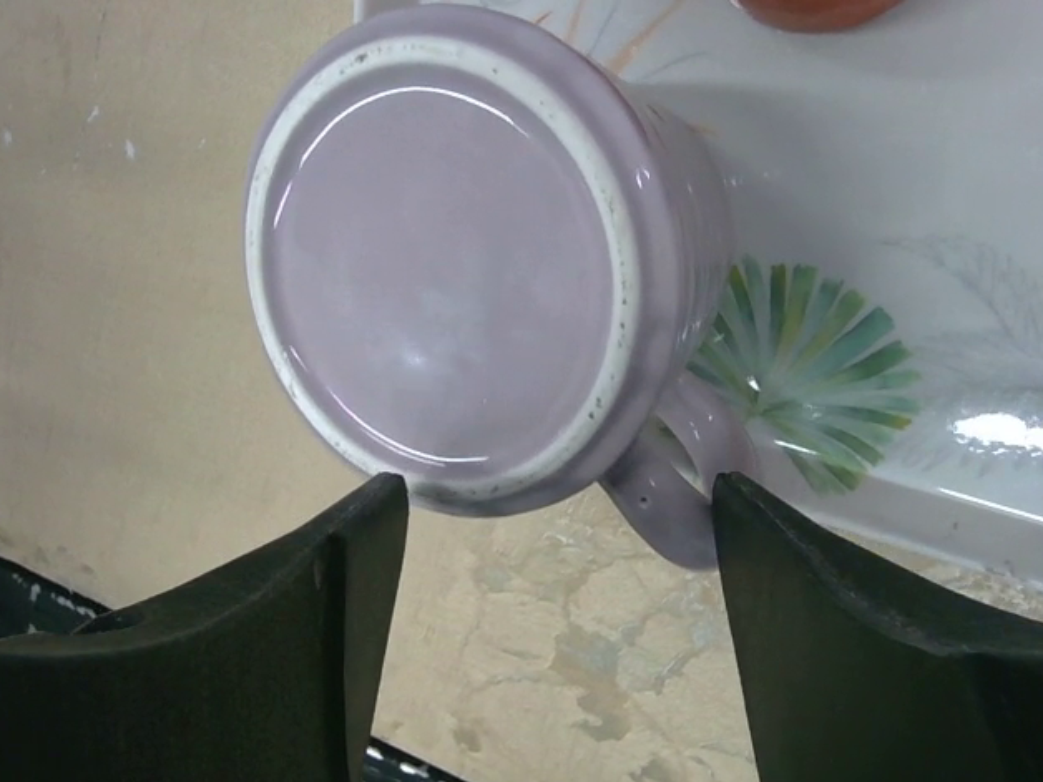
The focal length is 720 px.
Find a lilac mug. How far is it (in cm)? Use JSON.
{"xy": [492, 236], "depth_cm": 13.2}
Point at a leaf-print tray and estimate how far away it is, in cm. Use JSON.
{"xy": [980, 349], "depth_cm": 18.3}
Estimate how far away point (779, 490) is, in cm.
21.1
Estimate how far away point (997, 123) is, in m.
0.168
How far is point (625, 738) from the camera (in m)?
0.268
